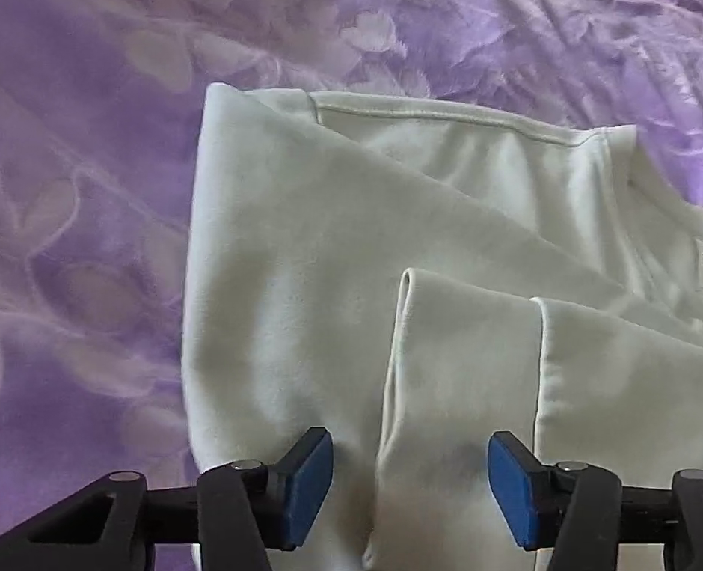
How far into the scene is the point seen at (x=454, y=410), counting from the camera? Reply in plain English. 15.7 centimetres.
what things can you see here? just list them a folded pale shirt, purple patterned fabric, two gripper fingers
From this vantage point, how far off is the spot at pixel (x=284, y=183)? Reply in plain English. 18.5 centimetres from the camera.
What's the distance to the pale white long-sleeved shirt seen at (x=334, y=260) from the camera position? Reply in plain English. 18.0 centimetres or so.
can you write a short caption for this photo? a gripper hovers over a folded pale top lying on purple leafy fabric.
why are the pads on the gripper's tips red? they're not red, they're blue
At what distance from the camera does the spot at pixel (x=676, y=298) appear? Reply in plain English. Estimated at 25.3 centimetres.
